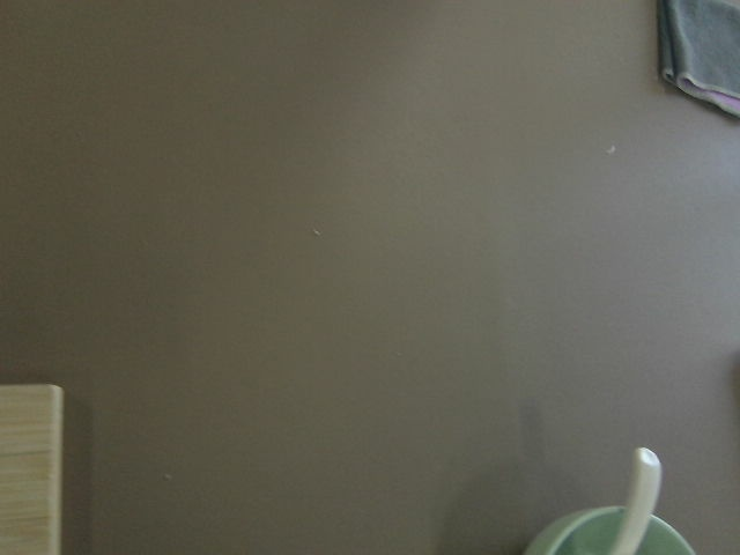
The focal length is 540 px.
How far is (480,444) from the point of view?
36.3 centimetres

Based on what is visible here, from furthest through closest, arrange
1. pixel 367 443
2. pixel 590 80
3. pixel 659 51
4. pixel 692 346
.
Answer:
pixel 659 51 > pixel 590 80 > pixel 692 346 > pixel 367 443

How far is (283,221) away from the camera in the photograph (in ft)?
1.164

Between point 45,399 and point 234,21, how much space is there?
0.272m

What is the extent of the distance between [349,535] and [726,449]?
0.318 m

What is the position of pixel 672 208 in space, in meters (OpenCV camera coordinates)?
(0.266, -0.063, 0.473)

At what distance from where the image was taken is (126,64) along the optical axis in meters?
0.344

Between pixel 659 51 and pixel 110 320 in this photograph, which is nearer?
pixel 110 320

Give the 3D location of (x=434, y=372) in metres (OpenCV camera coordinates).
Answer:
(0.043, 0.062, 0.364)

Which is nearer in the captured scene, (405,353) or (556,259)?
(405,353)

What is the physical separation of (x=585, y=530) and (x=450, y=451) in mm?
93

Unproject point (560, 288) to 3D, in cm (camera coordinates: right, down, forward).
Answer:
(14.6, 0.6, 41.4)

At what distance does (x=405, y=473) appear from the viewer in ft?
1.122

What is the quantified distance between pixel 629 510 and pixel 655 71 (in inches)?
15.68

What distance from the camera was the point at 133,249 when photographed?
0.320m

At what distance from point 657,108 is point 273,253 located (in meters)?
0.388

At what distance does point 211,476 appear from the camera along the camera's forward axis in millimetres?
305

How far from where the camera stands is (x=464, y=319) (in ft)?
1.250

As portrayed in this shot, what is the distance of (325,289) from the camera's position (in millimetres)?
353

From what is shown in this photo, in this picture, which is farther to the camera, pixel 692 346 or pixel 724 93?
pixel 724 93

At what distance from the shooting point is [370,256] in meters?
0.369

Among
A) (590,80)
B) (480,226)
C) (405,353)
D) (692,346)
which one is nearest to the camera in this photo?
(405,353)

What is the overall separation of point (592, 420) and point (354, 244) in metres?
0.218
